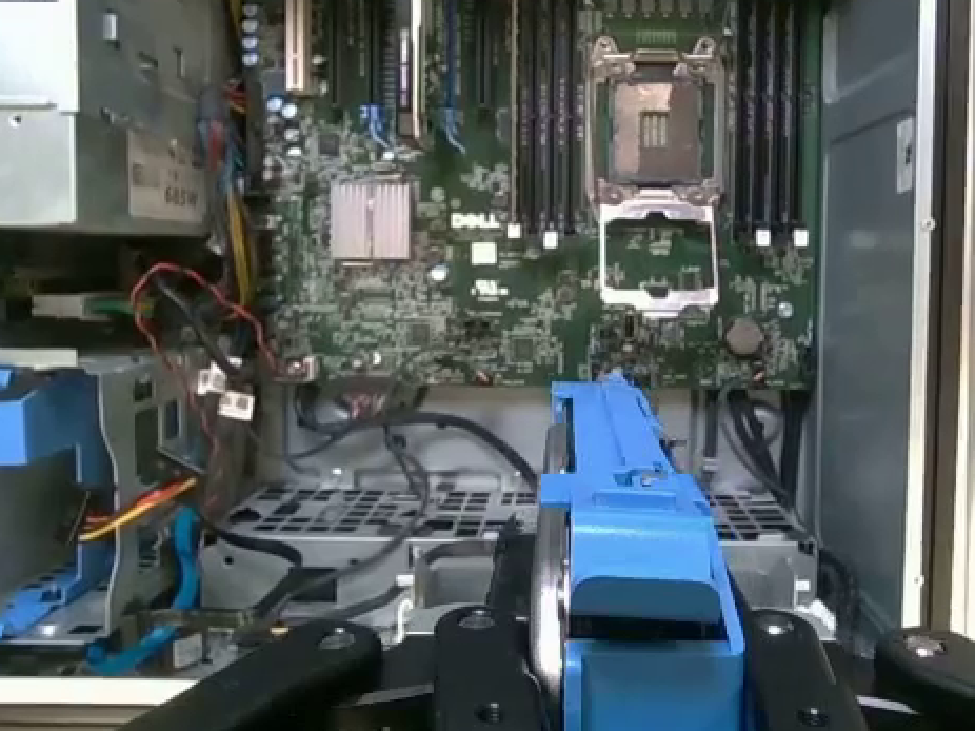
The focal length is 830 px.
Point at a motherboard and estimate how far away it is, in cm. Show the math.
Position in the image: (533, 78)
Edge pixels: (253, 109), (818, 109)
Span in pixels = 818 - 253 = 565 px
Real span: about 31.4 cm
Depth = focal length * real span / span in pixels = 830 * 31.4 / 565 = 46.1 cm
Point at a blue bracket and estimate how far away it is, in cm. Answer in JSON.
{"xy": [20, 430], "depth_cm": 33.6}
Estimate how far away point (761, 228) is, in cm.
45.3
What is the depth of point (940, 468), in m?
0.316
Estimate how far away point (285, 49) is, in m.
0.453
